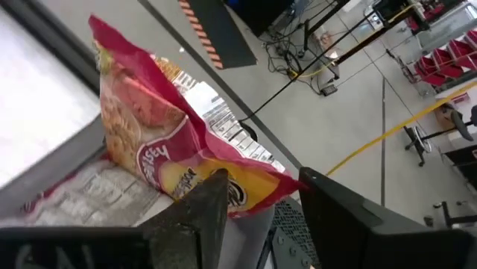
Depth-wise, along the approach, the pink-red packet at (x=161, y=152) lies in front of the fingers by 2.7 centimeters.
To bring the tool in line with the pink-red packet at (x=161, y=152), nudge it left.
